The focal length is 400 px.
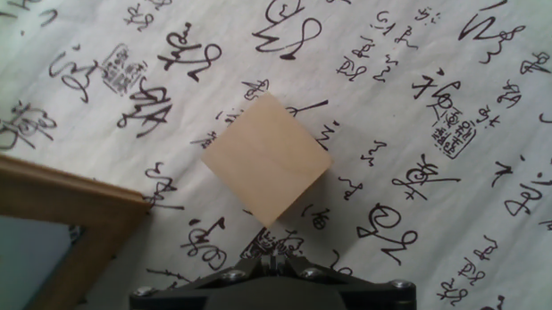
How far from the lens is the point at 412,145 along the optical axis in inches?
12.09

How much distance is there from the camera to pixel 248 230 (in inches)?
12.04

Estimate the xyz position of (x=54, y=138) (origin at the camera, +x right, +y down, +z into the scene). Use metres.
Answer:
(-0.167, -0.012, 0.307)

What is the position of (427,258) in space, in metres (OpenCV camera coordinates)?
(0.114, 0.078, 0.305)

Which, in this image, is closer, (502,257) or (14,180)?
(14,180)

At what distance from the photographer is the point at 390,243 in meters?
0.305

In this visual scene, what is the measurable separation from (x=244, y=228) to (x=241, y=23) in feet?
0.511

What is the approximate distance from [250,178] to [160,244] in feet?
0.351

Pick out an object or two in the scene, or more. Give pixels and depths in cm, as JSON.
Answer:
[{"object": "wooden block", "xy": [266, 160], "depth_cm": 24.7}, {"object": "patterned cloth", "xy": [456, 75], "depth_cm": 30.7}]

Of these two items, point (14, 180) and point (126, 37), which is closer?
point (14, 180)

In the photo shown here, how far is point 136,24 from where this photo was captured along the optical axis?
1.011ft

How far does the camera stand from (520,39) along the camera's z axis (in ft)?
1.012

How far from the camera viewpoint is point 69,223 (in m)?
0.256

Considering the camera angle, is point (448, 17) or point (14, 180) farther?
point (448, 17)

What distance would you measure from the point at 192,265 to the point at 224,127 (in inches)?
4.21

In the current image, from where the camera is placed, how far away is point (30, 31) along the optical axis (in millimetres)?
307

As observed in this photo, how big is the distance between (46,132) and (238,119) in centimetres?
16.1

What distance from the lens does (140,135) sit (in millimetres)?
307
